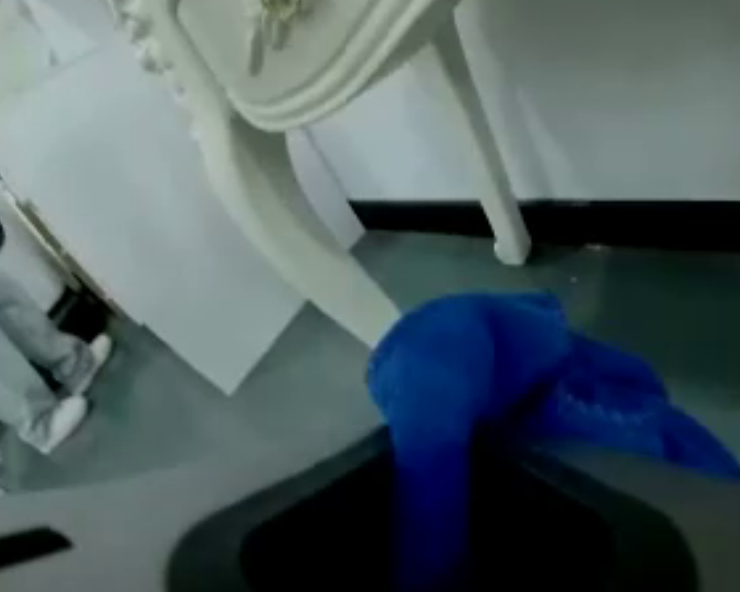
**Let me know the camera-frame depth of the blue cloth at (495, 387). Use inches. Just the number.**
4.0

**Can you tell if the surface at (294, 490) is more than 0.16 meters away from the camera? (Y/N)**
N

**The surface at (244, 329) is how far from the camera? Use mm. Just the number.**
987

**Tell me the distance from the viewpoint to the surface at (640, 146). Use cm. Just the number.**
48.7

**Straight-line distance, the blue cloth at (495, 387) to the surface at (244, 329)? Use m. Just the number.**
0.950

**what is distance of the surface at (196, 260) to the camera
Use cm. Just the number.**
87.5

